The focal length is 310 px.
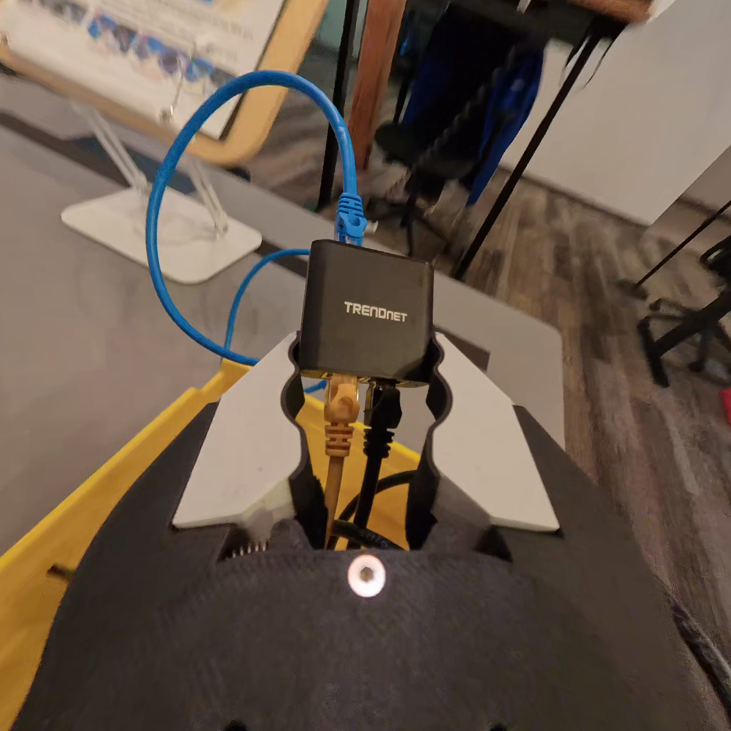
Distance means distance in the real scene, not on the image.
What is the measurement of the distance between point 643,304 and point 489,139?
1851mm

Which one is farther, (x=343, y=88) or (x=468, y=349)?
(x=343, y=88)

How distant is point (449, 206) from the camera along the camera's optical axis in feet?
8.684

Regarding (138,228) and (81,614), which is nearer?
(81,614)

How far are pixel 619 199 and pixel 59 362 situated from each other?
4953mm

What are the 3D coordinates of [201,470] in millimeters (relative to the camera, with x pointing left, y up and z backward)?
(38, -24, -71)

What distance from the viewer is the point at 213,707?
1.48 inches

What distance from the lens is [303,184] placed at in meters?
2.196

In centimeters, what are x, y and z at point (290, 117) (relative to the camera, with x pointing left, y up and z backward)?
(74.4, 247.2, -305.1)

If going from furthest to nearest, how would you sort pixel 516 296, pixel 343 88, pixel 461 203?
1. pixel 461 203
2. pixel 516 296
3. pixel 343 88

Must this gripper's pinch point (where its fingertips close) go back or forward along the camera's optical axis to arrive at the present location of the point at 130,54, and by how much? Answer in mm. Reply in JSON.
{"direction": "forward", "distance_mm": 153}

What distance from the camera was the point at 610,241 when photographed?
10.122ft

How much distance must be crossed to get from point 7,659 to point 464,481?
0.845 feet

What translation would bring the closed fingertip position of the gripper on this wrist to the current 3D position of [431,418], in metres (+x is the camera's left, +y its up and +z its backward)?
(-0.078, -0.078, -0.214)

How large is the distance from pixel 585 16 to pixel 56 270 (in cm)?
161.2

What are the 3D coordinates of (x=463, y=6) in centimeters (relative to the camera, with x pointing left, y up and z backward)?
(-34.4, 126.1, -107.7)

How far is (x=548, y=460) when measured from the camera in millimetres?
74

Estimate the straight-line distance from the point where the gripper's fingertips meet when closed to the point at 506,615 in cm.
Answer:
12.1

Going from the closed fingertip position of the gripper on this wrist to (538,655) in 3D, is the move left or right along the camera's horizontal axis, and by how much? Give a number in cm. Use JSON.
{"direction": "right", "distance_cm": 2.3}

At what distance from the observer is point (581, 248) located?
109.52 inches

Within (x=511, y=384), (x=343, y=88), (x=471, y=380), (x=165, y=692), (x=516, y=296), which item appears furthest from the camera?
(x=516, y=296)

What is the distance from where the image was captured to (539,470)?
0.072 metres

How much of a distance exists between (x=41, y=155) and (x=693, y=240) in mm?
5925

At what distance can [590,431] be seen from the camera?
4.546 feet

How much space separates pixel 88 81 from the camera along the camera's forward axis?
0.988 ft

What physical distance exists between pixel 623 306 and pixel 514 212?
1323 mm

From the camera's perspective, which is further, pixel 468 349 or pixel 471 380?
pixel 468 349
